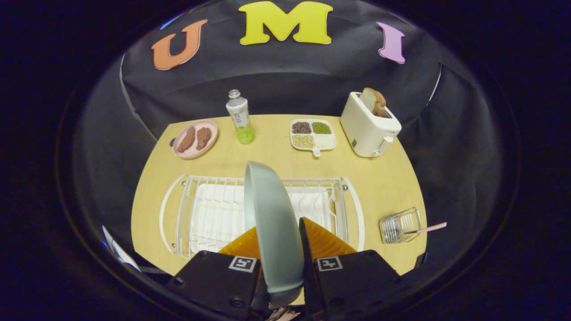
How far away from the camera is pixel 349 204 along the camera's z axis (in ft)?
1.223

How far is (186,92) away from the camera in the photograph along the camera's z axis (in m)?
0.447

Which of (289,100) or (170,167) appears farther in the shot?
(289,100)

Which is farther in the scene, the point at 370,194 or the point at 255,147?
the point at 255,147

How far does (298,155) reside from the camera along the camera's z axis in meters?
0.483

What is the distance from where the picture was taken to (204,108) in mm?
561

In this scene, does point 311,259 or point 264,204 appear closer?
point 311,259

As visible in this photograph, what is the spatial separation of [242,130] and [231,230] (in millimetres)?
355

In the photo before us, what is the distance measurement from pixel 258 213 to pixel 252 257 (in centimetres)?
3.5

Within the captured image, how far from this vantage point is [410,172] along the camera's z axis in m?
0.448

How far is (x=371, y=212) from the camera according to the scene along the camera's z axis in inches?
13.96

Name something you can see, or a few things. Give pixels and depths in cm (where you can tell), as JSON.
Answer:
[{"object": "table", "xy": [383, 178], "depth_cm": 43.2}, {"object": "small wire basket", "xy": [400, 226]}, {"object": "white wire dish rack", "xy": [200, 209]}, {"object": "pale grey-green plate", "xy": [272, 214]}]

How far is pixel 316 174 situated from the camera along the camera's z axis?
0.435 metres

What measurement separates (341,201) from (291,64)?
564 mm

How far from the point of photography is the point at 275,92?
0.539m

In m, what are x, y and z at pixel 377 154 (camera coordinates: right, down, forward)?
(0.313, -0.039, 0.445)

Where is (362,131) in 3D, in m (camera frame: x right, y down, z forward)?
(0.235, -0.120, 0.408)

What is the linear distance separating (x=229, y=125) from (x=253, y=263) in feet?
2.071
